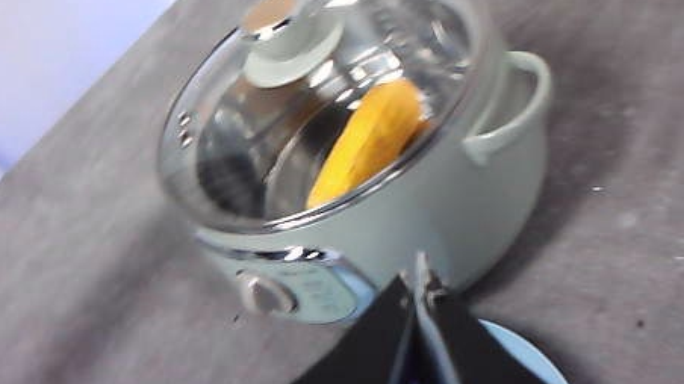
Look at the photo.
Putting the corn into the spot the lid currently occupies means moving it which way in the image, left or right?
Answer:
left
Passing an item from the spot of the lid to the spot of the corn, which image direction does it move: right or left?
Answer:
right
